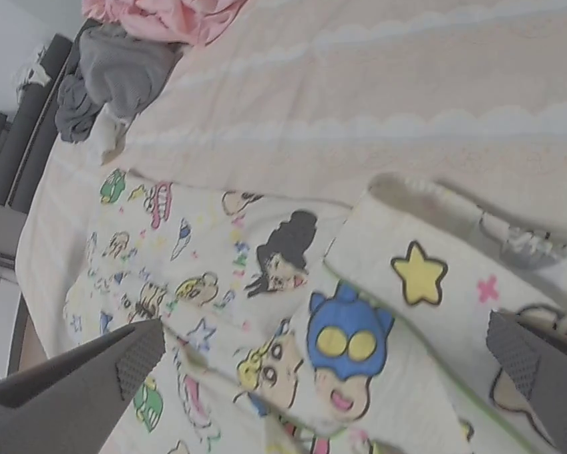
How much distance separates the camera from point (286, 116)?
252mm

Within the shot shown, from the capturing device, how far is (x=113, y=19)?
448 mm

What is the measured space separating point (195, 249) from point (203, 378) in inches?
3.79

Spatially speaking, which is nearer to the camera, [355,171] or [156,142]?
[355,171]

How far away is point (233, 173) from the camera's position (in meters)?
0.28

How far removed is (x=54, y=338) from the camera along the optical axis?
1.689ft

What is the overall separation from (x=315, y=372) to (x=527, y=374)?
0.312 feet

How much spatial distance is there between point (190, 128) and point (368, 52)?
215 millimetres

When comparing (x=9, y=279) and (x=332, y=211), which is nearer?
(x=332, y=211)

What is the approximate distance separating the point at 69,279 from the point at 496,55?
0.61m

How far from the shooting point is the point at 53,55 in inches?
76.25

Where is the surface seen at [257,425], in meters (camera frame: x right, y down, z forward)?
(-0.016, 0.112, 0.188)

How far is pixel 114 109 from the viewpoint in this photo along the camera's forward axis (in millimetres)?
460

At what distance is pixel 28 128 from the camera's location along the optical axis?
6.371 ft

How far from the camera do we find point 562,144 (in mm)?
122

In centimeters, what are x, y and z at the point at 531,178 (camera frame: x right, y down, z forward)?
(11.1, -1.7, 13.1)

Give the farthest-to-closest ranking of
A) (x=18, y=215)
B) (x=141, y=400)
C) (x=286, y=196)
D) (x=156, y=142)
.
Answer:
(x=18, y=215) > (x=156, y=142) > (x=141, y=400) > (x=286, y=196)

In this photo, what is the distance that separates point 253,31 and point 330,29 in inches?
4.60

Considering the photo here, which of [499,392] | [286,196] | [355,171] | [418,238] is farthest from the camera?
[286,196]

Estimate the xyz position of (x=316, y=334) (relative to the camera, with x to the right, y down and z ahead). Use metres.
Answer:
(0.014, 0.048, 0.154)

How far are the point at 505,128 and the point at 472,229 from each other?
0.174 feet

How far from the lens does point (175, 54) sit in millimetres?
455
